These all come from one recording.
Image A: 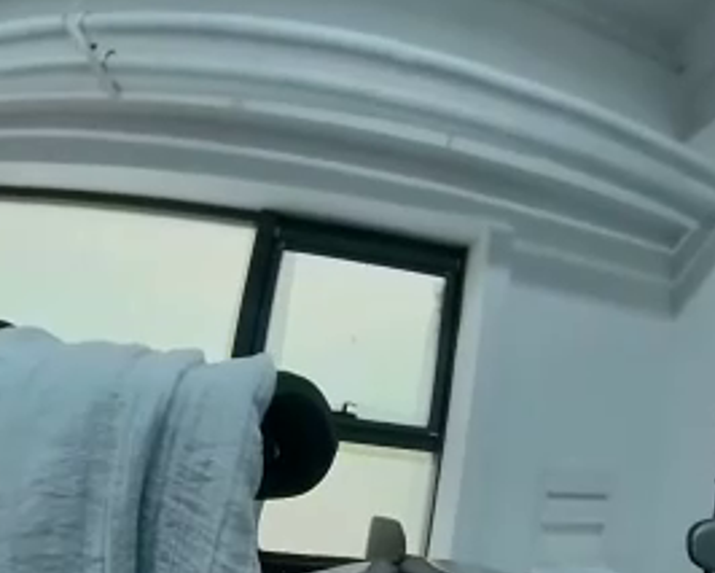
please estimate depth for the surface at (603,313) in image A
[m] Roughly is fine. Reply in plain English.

Depth: 1.6 meters.

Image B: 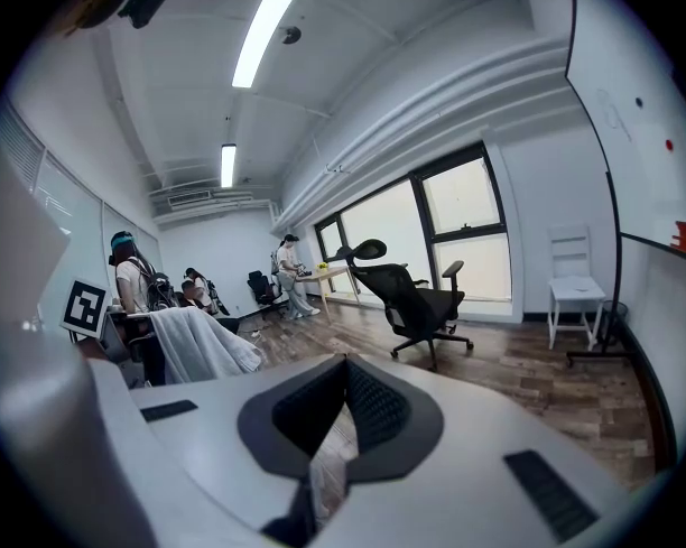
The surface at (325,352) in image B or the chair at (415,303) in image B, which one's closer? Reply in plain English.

The closer one is the chair at (415,303) in image B.

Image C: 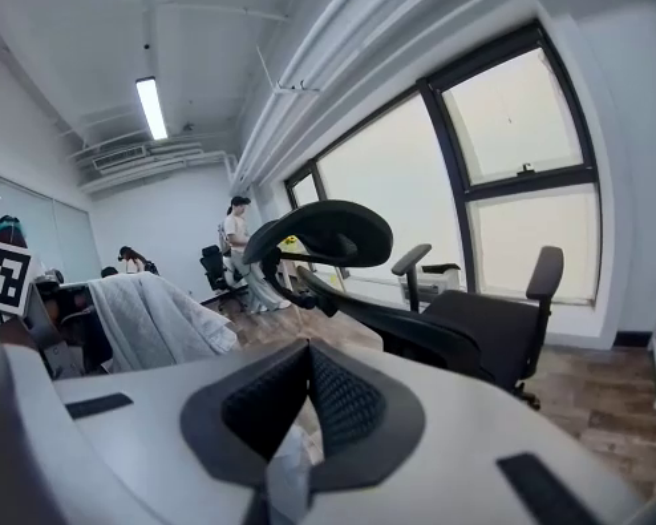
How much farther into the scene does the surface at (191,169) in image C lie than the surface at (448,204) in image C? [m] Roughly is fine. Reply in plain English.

Approximately 1.7 meters.

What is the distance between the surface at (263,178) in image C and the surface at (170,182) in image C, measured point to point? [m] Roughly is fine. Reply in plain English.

Roughly 1.8 meters in a straight line.

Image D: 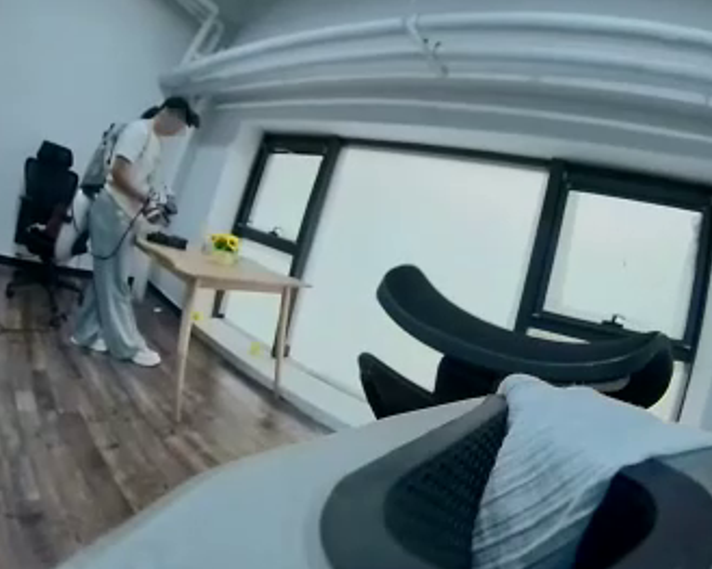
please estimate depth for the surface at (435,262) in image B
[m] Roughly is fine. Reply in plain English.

It's 1.9 meters away.

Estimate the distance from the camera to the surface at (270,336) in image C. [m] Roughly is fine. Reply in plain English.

Its depth is about 1.9 meters.

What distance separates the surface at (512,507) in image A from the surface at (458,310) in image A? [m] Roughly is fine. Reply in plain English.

Roughly 0.9 meters.

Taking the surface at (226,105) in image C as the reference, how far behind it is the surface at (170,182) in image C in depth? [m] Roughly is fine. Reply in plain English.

My estimate is 0.5 meters.

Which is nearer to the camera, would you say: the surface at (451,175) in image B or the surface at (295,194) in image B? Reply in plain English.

That would be the surface at (451,175) in image B.

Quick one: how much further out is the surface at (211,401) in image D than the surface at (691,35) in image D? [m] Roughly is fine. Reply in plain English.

Approximately 1.4 meters.

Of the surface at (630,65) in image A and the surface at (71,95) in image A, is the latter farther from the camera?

no

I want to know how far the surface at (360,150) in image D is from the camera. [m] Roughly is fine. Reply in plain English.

Depth: 2.3 meters.

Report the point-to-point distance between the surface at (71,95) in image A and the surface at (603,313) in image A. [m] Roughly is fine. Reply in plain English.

I'd say 2.4 meters.

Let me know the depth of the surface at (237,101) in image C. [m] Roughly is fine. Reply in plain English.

Approximately 2.4 meters.

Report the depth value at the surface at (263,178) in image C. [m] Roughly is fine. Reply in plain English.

Its depth is about 3.1 meters.

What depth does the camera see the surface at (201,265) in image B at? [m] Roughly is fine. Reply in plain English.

The camera is 3.2 meters from the surface at (201,265) in image B.

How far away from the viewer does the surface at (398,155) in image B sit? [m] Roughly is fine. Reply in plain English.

About 1.6 meters from the camera.

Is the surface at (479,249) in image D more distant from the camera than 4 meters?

no

